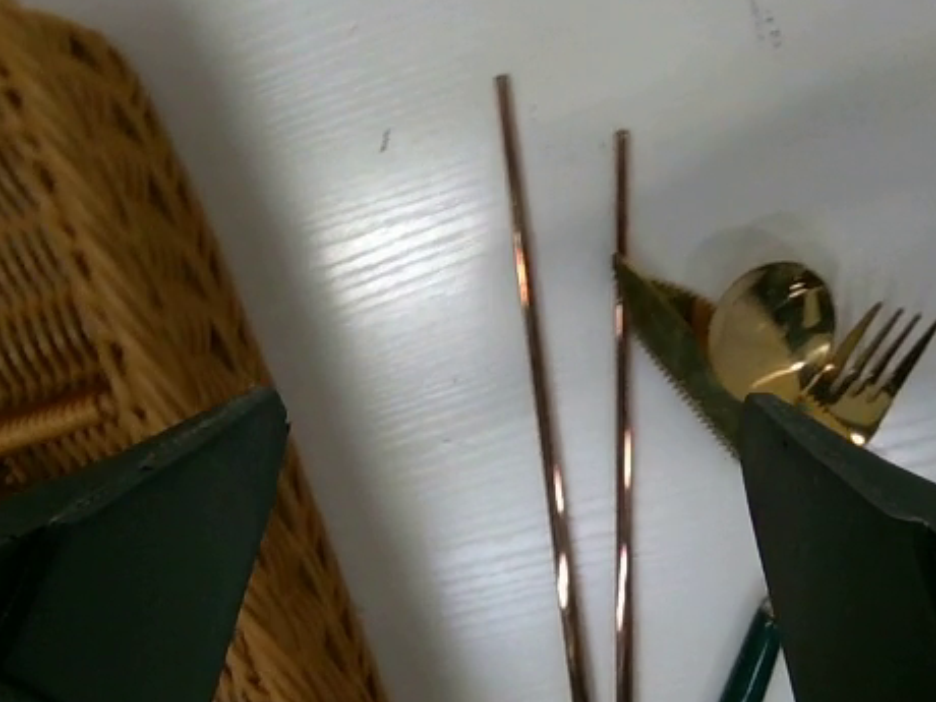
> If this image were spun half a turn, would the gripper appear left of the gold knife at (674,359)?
no
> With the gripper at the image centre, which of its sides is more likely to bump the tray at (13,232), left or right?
left
